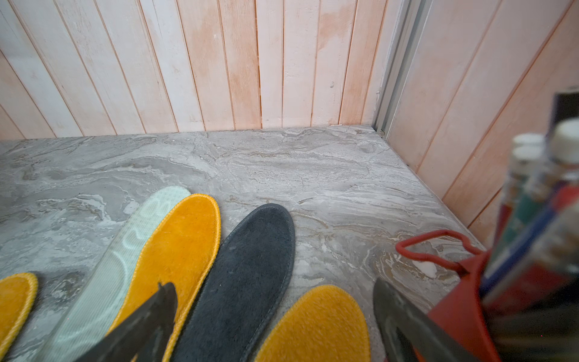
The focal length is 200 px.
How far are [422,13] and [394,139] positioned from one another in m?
0.210

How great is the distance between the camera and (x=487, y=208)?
0.878 feet

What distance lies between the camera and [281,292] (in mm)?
190

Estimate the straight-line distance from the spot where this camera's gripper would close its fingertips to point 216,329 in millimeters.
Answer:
113

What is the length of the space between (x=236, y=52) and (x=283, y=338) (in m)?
0.445

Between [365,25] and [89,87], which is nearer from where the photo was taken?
[365,25]

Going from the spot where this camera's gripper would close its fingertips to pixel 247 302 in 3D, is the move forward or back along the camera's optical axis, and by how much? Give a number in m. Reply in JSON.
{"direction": "forward", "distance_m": 0.089}

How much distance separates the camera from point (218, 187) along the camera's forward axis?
31.6cm

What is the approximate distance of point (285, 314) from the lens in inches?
7.07

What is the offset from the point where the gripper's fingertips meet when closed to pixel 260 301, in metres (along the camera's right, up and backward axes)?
(-0.017, -0.054, -0.089)

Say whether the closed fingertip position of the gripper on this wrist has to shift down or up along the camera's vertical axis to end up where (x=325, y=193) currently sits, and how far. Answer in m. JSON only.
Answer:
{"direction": "up", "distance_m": 0.031}

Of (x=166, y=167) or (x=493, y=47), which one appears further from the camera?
(x=166, y=167)

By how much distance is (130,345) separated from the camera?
6.6 cm

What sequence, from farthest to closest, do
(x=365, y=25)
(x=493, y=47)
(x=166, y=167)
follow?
1. (x=365, y=25)
2. (x=166, y=167)
3. (x=493, y=47)

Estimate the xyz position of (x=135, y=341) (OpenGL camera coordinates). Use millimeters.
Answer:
(-48, -51, -68)

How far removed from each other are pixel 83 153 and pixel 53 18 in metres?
0.232

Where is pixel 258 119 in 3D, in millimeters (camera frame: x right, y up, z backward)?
(-47, 132, -486)

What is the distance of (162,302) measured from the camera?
0.277 ft

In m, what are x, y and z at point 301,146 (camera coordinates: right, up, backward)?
(0.047, 0.059, -0.396)

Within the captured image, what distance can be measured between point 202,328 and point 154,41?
47.4 cm

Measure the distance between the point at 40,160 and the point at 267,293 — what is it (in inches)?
19.72

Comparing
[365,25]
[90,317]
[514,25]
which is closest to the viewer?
[90,317]

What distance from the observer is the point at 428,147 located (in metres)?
0.355

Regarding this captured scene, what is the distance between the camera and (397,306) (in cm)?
7.8

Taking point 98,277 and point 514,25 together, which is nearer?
point 98,277

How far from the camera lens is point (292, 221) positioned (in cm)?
25.5

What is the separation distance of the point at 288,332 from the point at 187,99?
1.517ft
